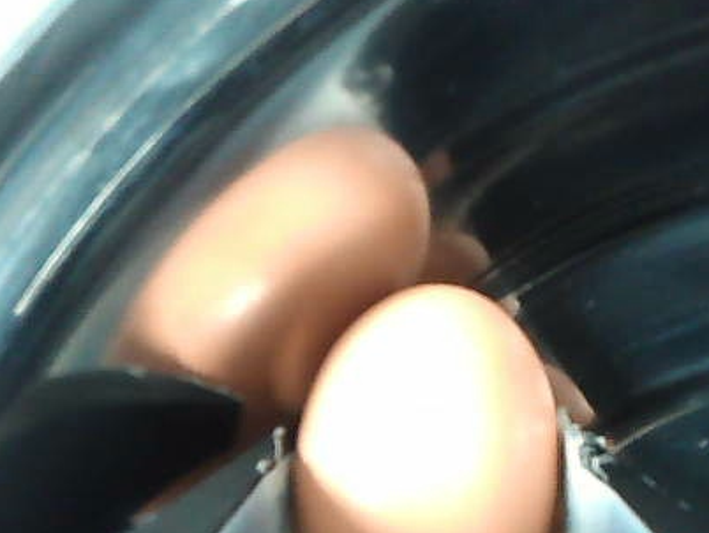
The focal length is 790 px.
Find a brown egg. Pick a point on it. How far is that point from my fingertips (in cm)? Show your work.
Where the fingertips would meet: at (436, 488), depth ≈ 12.3 cm
Brown egg: at (425, 463), depth ≈ 10.5 cm
Forward = object depth − fingertip depth = 10.5 − 12.3 = -1.8 cm
Right of the fingertips ≈ -0.2 cm
Down from the fingertips ≈ -0.8 cm
Distance = √(forward² + right² + down²) = √((-1.8)² + (-0.2)² + (-0.8)²) = 2.0 cm
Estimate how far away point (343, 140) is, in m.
0.108
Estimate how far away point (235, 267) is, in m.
0.102
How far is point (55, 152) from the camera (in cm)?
9.4
